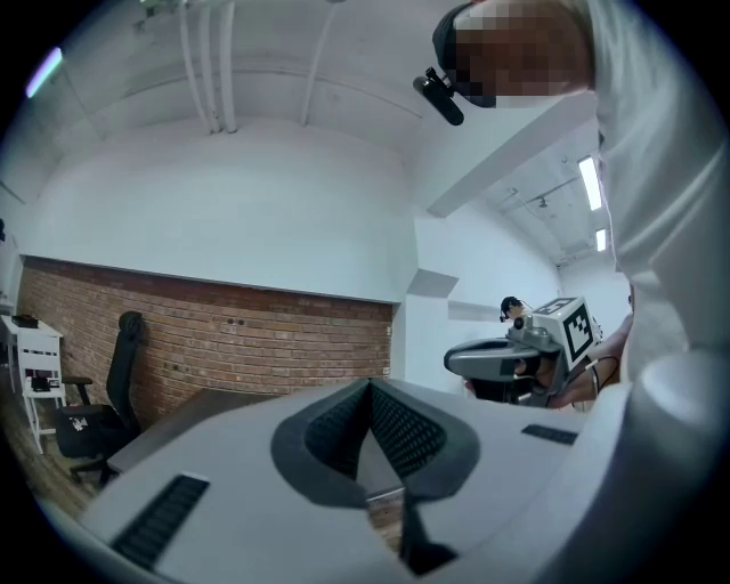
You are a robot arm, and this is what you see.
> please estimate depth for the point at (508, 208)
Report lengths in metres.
Somewhere near 2.079 m.
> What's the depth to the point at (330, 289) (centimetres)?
It's about 106.0 cm away.
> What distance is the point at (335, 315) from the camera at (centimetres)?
That's 117.2 cm.
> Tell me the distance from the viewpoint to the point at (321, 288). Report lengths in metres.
Approximately 1.040 m.
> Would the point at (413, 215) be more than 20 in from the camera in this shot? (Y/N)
Y
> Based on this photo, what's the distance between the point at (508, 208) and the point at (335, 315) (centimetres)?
Best guess: 298.3 cm.
